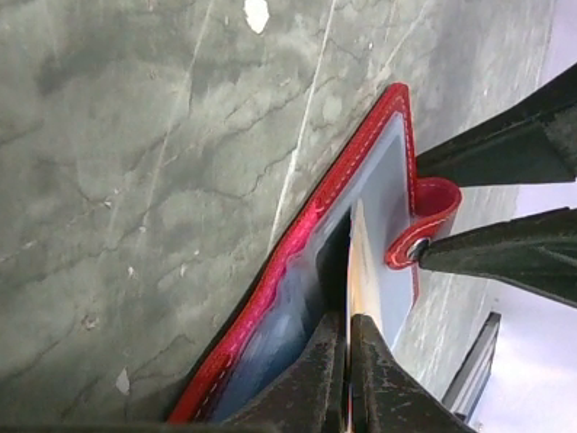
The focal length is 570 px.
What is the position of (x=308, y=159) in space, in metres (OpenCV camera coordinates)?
(0.005, -0.013, 0.136)

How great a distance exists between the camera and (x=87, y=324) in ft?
0.282

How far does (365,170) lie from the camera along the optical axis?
6.18 inches

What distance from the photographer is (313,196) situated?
5.51 inches

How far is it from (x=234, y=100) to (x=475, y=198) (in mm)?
262

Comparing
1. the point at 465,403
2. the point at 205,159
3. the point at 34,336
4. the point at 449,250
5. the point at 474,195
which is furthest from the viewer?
the point at 465,403

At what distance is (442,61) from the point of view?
0.216 meters

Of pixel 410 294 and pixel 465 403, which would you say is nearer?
pixel 410 294

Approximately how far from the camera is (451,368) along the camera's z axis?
398 mm

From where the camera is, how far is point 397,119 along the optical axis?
172mm

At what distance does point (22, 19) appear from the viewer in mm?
69

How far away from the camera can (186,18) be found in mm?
91

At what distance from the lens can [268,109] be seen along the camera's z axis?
117mm

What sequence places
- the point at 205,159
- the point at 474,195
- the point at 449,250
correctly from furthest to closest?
the point at 474,195
the point at 449,250
the point at 205,159

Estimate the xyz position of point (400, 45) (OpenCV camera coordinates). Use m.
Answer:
(0.034, -0.052, 0.174)

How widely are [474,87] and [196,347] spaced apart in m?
0.215

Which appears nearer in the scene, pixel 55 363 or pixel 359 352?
pixel 55 363

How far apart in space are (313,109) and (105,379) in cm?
7.4

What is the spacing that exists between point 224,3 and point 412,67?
104 mm

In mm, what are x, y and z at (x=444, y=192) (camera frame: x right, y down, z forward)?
(54, -8, 194)

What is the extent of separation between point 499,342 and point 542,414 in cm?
10.0

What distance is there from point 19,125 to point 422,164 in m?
0.148

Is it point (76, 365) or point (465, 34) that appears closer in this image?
point (76, 365)
